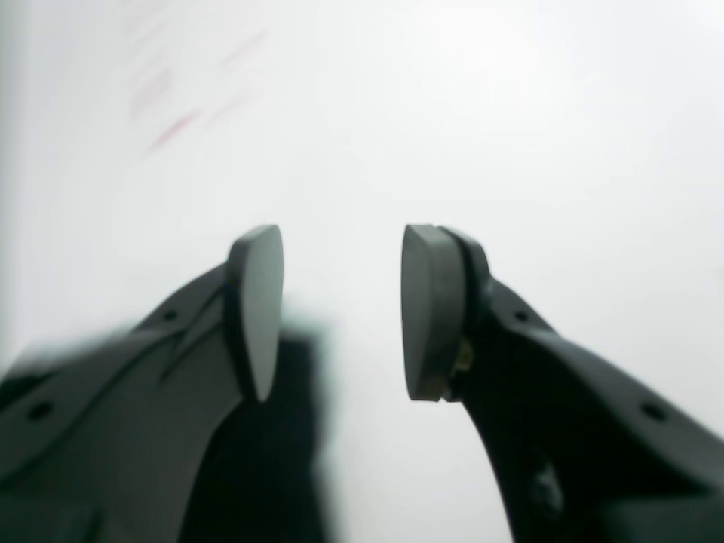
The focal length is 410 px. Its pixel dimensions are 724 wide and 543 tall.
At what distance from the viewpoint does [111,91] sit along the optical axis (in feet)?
1.004

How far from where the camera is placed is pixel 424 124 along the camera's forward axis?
0.220 meters

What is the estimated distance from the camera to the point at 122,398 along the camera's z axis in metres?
0.063

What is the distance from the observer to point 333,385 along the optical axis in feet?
0.708

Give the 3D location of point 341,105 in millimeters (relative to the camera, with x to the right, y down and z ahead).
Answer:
(-12, -96, 238)

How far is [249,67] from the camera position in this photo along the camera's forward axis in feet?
0.866

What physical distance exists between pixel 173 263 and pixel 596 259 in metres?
0.242

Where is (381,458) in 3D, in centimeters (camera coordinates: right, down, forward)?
(1.0, 9.3, 20.2)

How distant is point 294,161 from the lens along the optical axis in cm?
24.4

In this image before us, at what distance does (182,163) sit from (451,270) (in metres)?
0.244

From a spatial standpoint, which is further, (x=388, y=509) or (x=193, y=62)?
(x=193, y=62)

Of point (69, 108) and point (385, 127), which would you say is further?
point (69, 108)

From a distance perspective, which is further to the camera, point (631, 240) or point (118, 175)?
point (118, 175)

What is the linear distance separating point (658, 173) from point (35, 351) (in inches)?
15.99

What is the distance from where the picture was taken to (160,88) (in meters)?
0.288

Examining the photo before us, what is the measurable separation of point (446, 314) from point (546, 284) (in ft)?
0.411

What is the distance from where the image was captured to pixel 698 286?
6.80 inches

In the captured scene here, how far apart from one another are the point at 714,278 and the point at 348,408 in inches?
6.78

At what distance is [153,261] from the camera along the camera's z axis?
27.1 centimetres

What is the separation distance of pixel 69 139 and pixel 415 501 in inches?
13.99

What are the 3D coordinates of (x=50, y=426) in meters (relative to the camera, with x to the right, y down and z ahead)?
(-0.042, 0.021, 0.053)
